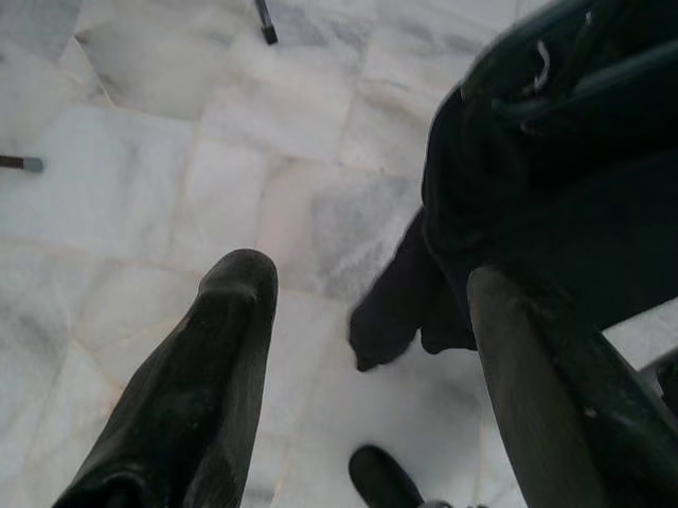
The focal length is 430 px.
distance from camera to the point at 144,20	89.1 cm.
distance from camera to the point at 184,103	83.3 cm.
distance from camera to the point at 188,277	72.0 cm.
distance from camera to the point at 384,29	89.9 cm.
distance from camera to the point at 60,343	68.4 cm.
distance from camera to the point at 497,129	16.3 cm.
